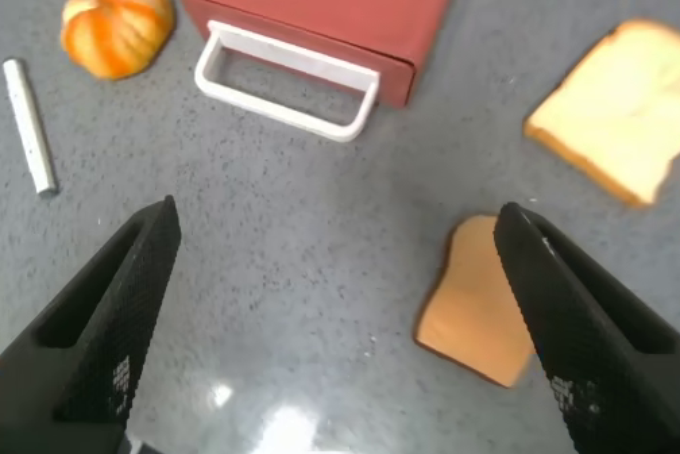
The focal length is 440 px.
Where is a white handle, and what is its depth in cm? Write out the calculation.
Position in the image: (350, 74)
Opposite edges: (273, 118), (296, 46)
Apparent size = √((296 − 273)² + (118 − 46)²) = 76 px
Actual size ≈ 5.9 cm
Depth = focal length × actual size ÷ apparent size = 440 × 5.9 ÷ 76 = 34.2 cm
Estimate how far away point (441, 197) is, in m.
0.37
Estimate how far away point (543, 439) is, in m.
0.33
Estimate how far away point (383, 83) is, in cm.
35.1
